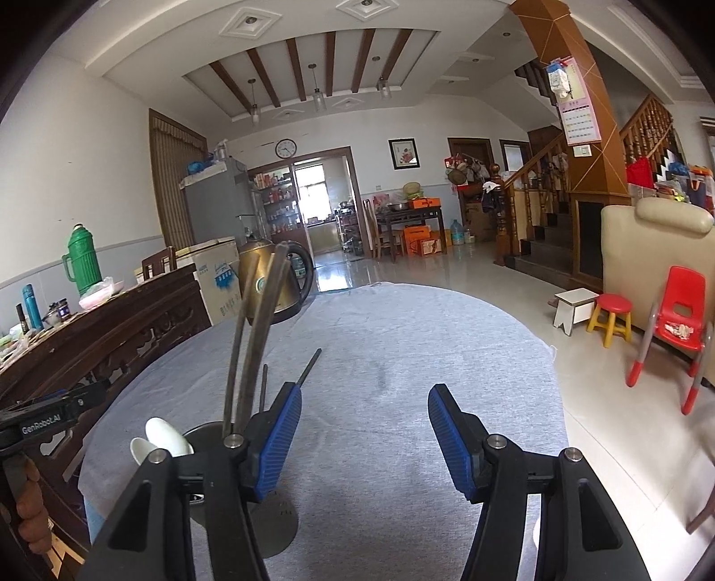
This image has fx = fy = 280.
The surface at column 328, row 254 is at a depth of 194.1 in.
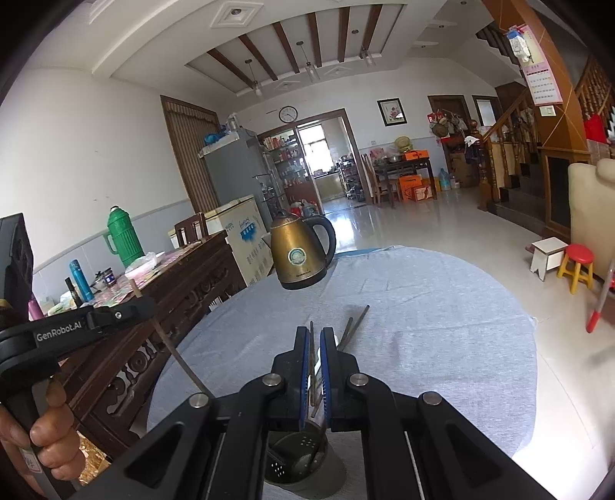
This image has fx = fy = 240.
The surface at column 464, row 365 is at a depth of 11.6 in.
